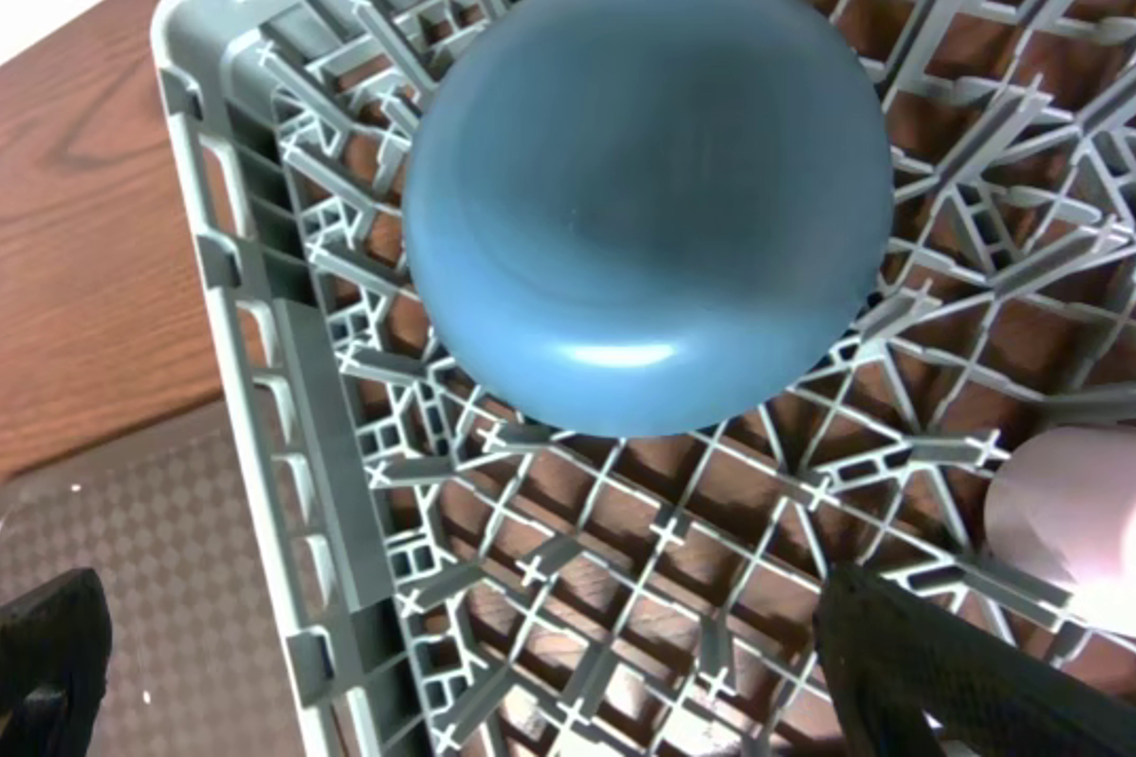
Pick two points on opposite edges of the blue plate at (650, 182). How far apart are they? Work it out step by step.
Actual span: about 18.0 cm
Edges: (405, 215), (891, 215)
Span in the image = 891 - 405 = 486 px
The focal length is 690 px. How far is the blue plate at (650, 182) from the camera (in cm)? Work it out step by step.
Depth = focal length * actual span / span in the image = 690 * 18.0 / 486 = 25.6 cm
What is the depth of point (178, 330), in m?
0.449
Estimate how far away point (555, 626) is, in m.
0.328
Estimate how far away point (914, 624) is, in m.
0.073
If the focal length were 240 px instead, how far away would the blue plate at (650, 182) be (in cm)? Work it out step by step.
Depth = focal length * actual span / span in the image = 240 * 18.0 / 486 = 8.9 cm
